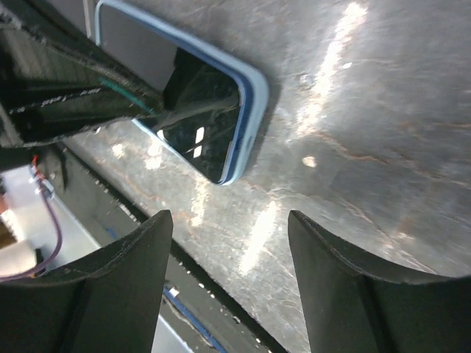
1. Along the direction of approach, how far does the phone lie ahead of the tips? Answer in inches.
2.2 in forward.
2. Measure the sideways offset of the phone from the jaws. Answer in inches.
Estimate: 0.3 in to the left.
